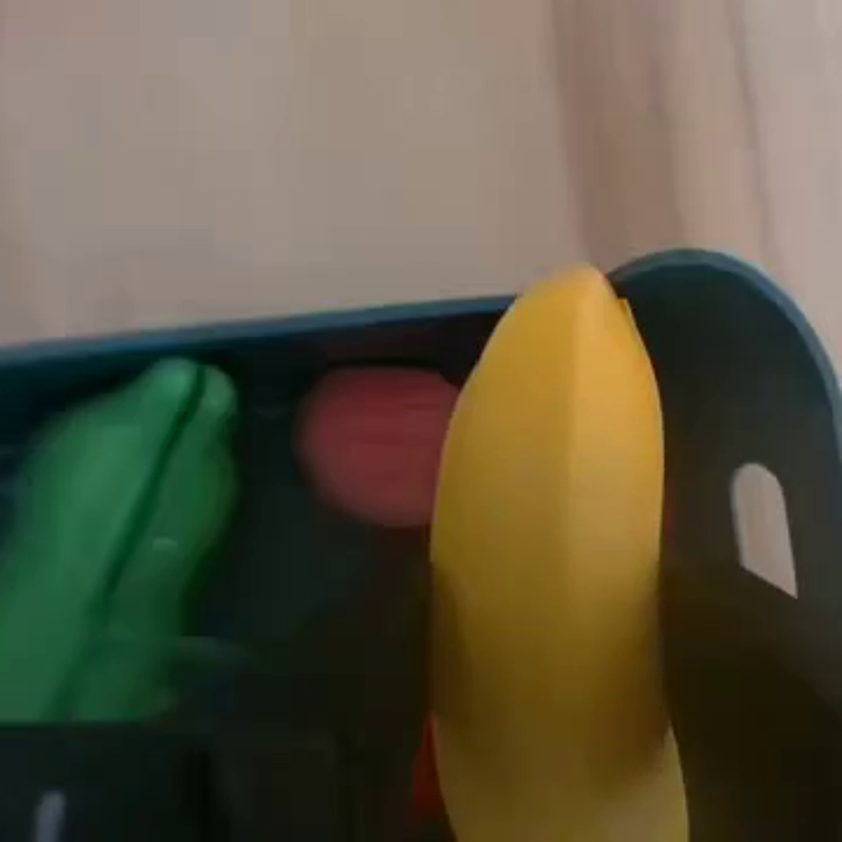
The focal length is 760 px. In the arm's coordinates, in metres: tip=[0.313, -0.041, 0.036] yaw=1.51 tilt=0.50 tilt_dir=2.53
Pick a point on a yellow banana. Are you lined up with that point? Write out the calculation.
Yellow banana: at (546, 562)
Spot straight below the gripper: (543, 554)
Gap right in the picture ≈ -0.007 m
Gap up in the picture ≈ 0.002 m
Picture right, in the arm's axes = (cos(yaw), sin(yaw)) = (cos(1.51), sin(1.51)) = (0.061, 0.998)
Picture up, in the arm's axes = (-sin(yaw), cos(yaw)) = (-0.998, 0.061)
Move = gap right × picture right + gap up × picture up = -0.007 × (0.061, 0.998) + 0.002 × (-0.998, 0.061) = (-0.002, -0.007) m
Target = tip + move = (0.313, -0.041) + (-0.002, -0.007) = (0.311, -0.048) m
Distance to move = √((-0.002)² + (-0.007)²) = 0.007 m
Lined up (within 0.02 m)? 0.007 < 0.02, so yes
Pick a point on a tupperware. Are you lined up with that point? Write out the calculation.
Tupperware: at (756, 373)
Spot straight below the gripper: (543, 554)
Gap right in the picture ≈ 0.040 m
Gap up in the picture ≈ 0.029 m
Picture right, in the arm's axes = (cos(yaw), sin(yaw)) = (cos(1.51), sin(1.51)) = (0.061, 0.998)
Picture up, in the arm's axes = (-sin(yaw), cos(yaw)) = (-0.998, 0.061)
Move = gap right × picture right + gap up × picture up = 0.040 × (0.061, 0.998) + 0.029 × (-0.998, 0.061) = (-0.027, 0.042) m
Target = tip + move = (0.313, -0.041) + (-0.027, 0.042) = (0.286, 0.001) m
Distance to move = √((-0.027)² + 0.042²) = 0.050 m
Lined up (within 0.02 m)? 0.050 ≥ 0.02, so no
